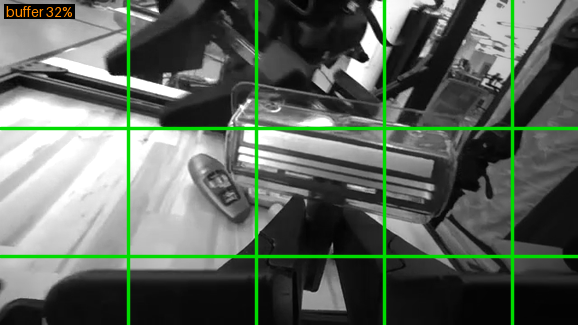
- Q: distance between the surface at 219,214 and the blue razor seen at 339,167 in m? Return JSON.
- {"result_m": 0.349}
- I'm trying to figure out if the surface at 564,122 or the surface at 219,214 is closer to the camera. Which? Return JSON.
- {"result": "surface at 219,214"}
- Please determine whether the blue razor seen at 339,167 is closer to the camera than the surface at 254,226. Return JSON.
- {"result": true}
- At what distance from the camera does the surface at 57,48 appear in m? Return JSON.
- {"result_m": 2.830}
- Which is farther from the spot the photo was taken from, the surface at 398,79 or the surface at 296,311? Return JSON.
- {"result": "surface at 398,79"}
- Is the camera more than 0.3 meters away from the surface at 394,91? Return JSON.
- {"result": true}
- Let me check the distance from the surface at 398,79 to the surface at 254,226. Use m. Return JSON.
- {"result_m": 0.431}
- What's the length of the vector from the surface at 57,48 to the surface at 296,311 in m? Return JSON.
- {"result_m": 3.770}
